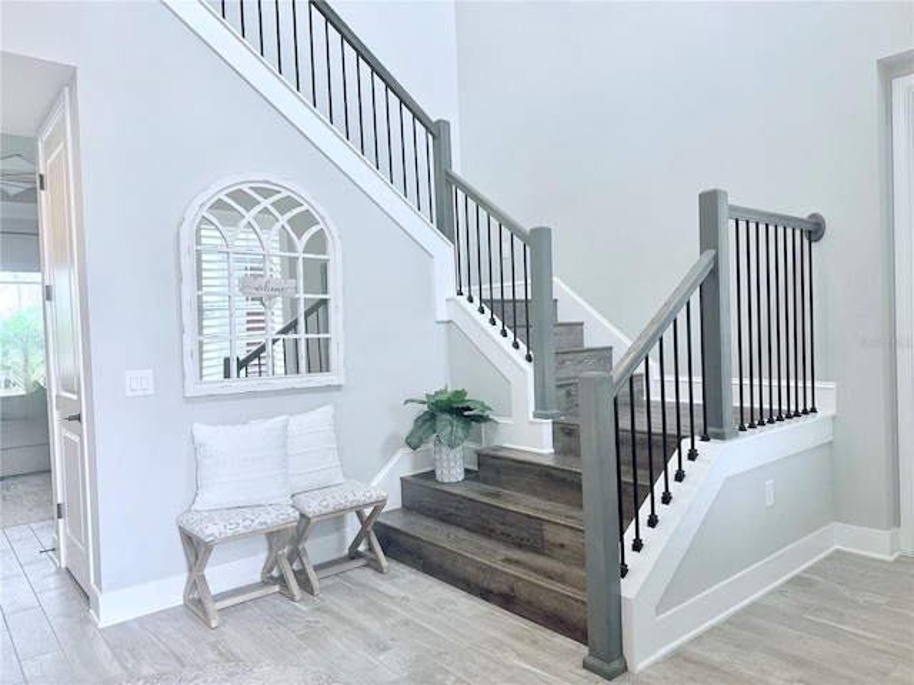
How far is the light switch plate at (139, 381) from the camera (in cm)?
299.0
